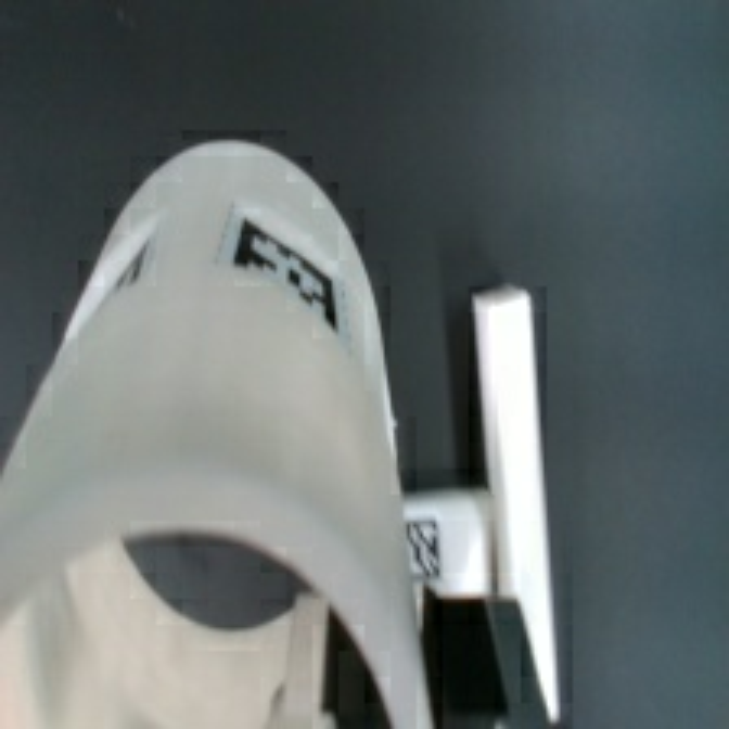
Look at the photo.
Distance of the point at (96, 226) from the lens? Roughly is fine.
28 centimeters
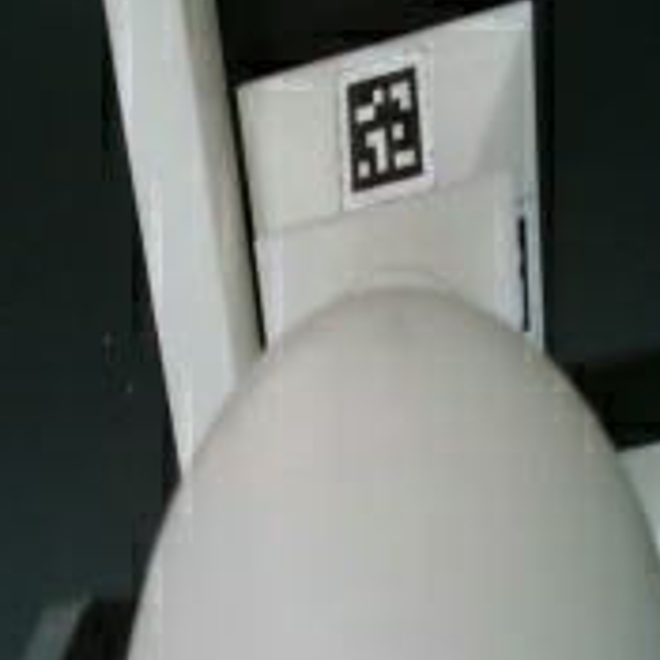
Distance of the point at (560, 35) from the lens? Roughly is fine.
17 centimeters
